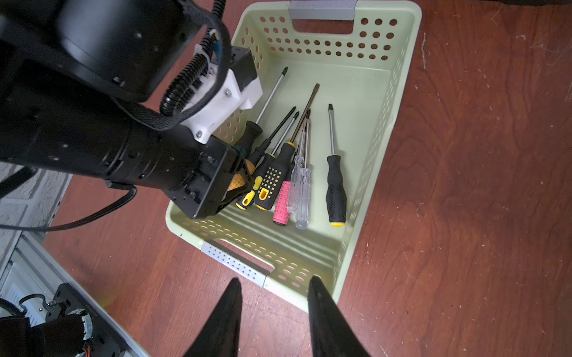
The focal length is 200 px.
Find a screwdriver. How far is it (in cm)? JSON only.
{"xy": [243, 202], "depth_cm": 27.7}
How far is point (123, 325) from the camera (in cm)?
33.3
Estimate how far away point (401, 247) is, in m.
0.230
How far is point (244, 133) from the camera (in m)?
0.306
